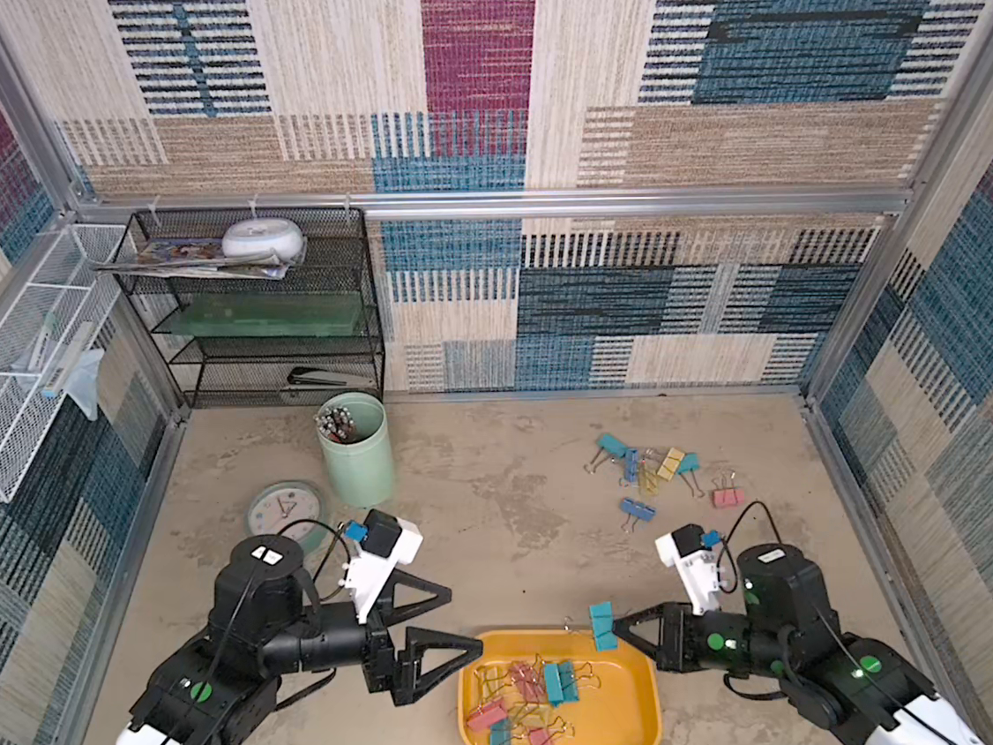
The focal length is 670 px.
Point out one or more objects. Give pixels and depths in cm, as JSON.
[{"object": "yellow storage tray", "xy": [501, 644], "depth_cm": 92.3}, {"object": "teal binder clip in tray", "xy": [501, 731], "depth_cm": 83.6}, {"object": "yellow binder clip", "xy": [492, 680], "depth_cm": 87.8}, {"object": "pink binder clip in tray", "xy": [483, 718], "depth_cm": 84.4}, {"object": "magazines on shelf", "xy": [186, 256], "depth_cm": 93.6}, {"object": "green pen cup", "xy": [354, 427], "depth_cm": 96.4}]
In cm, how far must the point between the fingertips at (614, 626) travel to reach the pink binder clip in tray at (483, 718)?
22.3
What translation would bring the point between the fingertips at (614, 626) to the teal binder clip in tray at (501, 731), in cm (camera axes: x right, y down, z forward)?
-12.2, 15.3, 9.0
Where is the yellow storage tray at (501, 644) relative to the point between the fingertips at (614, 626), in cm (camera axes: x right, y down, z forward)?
-11.8, 6.9, 17.6
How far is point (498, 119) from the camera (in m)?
0.879
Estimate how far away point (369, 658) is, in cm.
56.2
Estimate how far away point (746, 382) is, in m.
1.266
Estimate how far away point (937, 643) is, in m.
0.966
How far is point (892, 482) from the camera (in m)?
1.057
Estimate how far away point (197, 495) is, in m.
1.099
